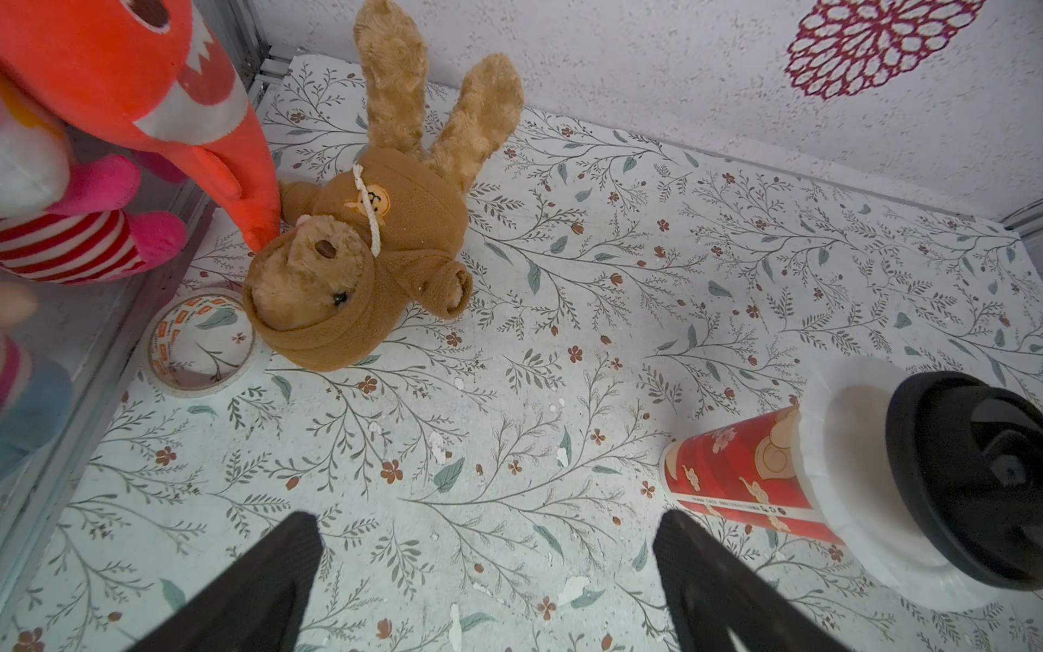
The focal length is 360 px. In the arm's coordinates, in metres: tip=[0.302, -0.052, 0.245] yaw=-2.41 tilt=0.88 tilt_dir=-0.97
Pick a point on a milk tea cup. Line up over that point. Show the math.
Milk tea cup: at (740, 474)
Spot straight below the gripper: (456, 500)
Error right in the image: about 0.185 m
Error up in the image: about 0.016 m
Image right, in the arm's axes = (cos(yaw), sin(yaw)) = (cos(-2.41), sin(-2.41)) = (-0.744, -0.668)
Image up, in the arm's axes = (-sin(yaw), cos(yaw)) = (0.668, -0.744)
Move = error right * image right + error up * image up = 0.185 * (-0.744, -0.668) + 0.016 * (0.668, -0.744) = (-0.127, -0.135) m
Target = tip + move = (0.302, -0.052) + (-0.127, -0.135) = (0.175, -0.187) m
Length of the move = sqrt((-0.127)^2 + (-0.135)^2) = 0.185 m
Lined up already (within 0.02 m)? 0.185 >= 0.02, so no
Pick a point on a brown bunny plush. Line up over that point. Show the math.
Brown bunny plush: at (362, 270)
Spot straight below the gripper: (456, 500)
Error right in the image: about -0.078 m
Error up in the image: about 0.148 m
Image right, in the arm's axes = (cos(yaw), sin(yaw)) = (cos(-2.41), sin(-2.41)) = (-0.744, -0.668)
Image up, in the arm's axes = (-sin(yaw), cos(yaw)) = (0.668, -0.744)
Move = error right * image right + error up * image up = -0.078 * (-0.744, -0.668) + 0.148 * (0.668, -0.744) = (0.157, -0.058) m
Target = tip + move = (0.302, -0.052) + (0.157, -0.058) = (0.459, -0.110) m
Length of the move = sqrt(0.157^2 + (-0.058)^2) = 0.167 m
Lined up already (within 0.02 m)? 0.167 >= 0.02, so no
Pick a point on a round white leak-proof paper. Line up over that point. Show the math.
Round white leak-proof paper: at (835, 395)
Spot straight below the gripper: (456, 500)
Error right in the image: about 0.201 m
Error up in the image: about 0.052 m
Image right, in the arm's axes = (cos(yaw), sin(yaw)) = (cos(-2.41), sin(-2.41)) = (-0.744, -0.668)
Image up, in the arm's axes = (-sin(yaw), cos(yaw)) = (0.668, -0.744)
Move = error right * image right + error up * image up = 0.201 * (-0.744, -0.668) + 0.052 * (0.668, -0.744) = (-0.115, -0.173) m
Target = tip + move = (0.302, -0.052) + (-0.115, -0.173) = (0.187, -0.225) m
Length of the move = sqrt((-0.115)^2 + (-0.173)^2) = 0.208 m
Lined up already (within 0.02 m)? 0.208 >= 0.02, so no
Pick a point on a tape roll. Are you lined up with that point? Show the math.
Tape roll: at (199, 343)
Spot straight below the gripper: (456, 500)
Error right in the image: about -0.230 m
Error up in the image: about 0.120 m
Image right, in the arm's axes = (cos(yaw), sin(yaw)) = (cos(-2.41), sin(-2.41)) = (-0.744, -0.668)
Image up, in the arm's axes = (-sin(yaw), cos(yaw)) = (0.668, -0.744)
Move = error right * image right + error up * image up = -0.230 * (-0.744, -0.668) + 0.120 * (0.668, -0.744) = (0.251, 0.064) m
Target = tip + move = (0.302, -0.052) + (0.251, 0.064) = (0.553, 0.012) m
Length of the move = sqrt(0.251^2 + 0.064^2) = 0.259 m
Lined up (within 0.02 m)? 0.259 >= 0.02, so no
